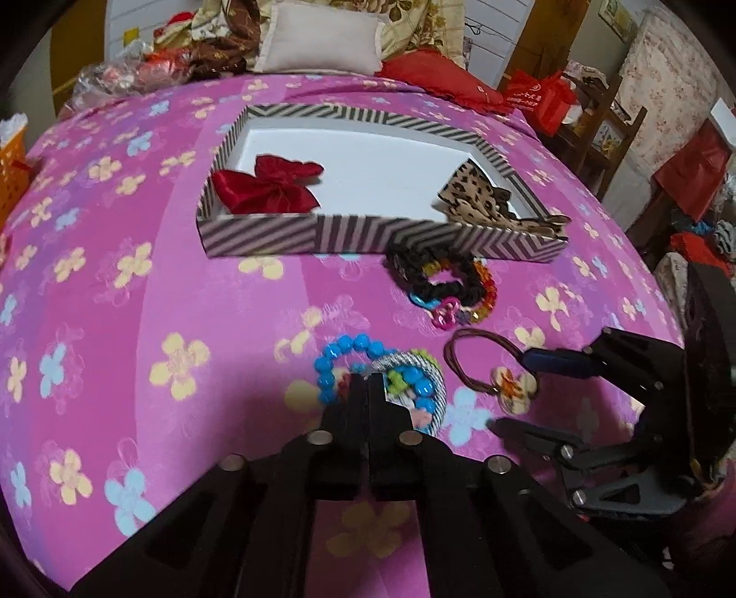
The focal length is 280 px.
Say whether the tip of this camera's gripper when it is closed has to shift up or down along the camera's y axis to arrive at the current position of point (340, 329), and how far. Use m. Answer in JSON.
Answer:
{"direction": "up", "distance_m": 0.023}

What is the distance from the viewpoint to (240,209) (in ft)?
0.541

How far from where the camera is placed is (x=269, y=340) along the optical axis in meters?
0.153

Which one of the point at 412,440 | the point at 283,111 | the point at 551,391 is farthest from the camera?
the point at 283,111

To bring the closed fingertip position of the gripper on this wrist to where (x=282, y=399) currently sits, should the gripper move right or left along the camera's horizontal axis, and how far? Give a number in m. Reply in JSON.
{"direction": "left", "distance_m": 0.045}

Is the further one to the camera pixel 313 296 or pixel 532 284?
pixel 532 284

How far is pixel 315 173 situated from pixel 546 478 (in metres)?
0.294

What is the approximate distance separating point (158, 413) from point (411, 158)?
1.128 ft

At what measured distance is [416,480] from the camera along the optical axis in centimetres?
6.5

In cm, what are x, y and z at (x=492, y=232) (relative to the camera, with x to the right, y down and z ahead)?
(9.5, -5.9, 19.8)

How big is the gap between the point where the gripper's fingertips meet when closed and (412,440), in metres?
0.057

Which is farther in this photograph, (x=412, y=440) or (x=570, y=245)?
(x=570, y=245)

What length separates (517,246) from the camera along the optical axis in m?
0.220

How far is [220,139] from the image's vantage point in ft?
0.859

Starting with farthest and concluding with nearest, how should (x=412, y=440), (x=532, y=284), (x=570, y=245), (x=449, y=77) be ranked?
(x=449, y=77) > (x=570, y=245) > (x=532, y=284) > (x=412, y=440)

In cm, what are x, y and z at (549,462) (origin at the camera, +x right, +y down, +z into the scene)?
(12.5, 10.5, 14.4)

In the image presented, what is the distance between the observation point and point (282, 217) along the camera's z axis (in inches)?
6.09

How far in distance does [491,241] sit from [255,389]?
199 mm

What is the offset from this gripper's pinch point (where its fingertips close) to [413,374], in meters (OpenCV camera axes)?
(0.023, -0.002, 0.009)

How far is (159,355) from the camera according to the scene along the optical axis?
0.428 feet

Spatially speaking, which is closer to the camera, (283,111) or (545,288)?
(545,288)

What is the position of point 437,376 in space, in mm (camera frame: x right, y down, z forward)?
(36, 36, 143)

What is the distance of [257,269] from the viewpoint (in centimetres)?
17.6

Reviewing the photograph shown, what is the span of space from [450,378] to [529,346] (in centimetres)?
8.0

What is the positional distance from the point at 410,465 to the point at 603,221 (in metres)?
0.639

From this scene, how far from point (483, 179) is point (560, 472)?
0.753ft

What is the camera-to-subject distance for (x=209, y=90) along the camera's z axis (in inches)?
14.67
